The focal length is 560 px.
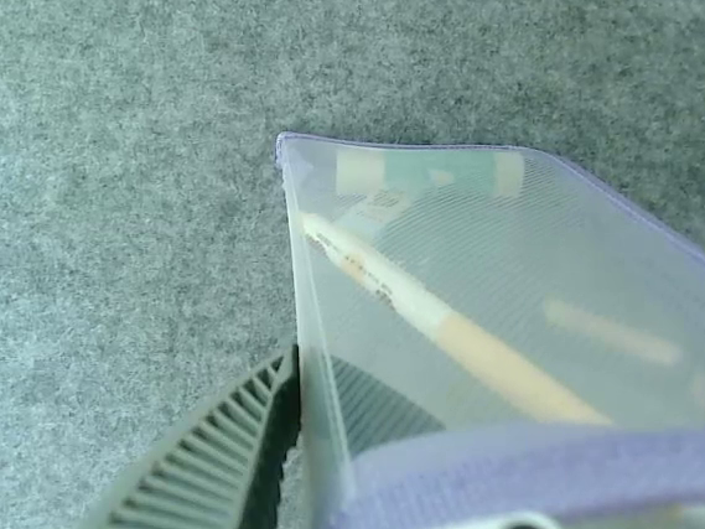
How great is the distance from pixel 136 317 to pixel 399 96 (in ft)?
0.531

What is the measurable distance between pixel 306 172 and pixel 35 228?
0.423 ft

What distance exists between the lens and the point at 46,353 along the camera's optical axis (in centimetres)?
26.1

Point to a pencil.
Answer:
(446, 327)

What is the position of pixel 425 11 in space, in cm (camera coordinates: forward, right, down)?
(26.4, 3.4, -11.7)

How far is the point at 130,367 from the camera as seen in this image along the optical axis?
0.865ft

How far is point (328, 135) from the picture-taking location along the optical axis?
0.866 feet

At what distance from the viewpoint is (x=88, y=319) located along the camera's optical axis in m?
0.261

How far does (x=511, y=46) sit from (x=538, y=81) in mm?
21

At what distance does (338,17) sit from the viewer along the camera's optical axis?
0.262 meters

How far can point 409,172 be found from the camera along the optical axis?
9.84 inches

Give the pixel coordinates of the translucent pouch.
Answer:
[508,286]

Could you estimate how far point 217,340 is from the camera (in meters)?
0.265

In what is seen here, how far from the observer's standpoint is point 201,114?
0.260 metres

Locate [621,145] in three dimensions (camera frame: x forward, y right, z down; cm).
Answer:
(27.2, 12.9, -5.7)

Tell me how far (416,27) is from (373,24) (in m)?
0.020
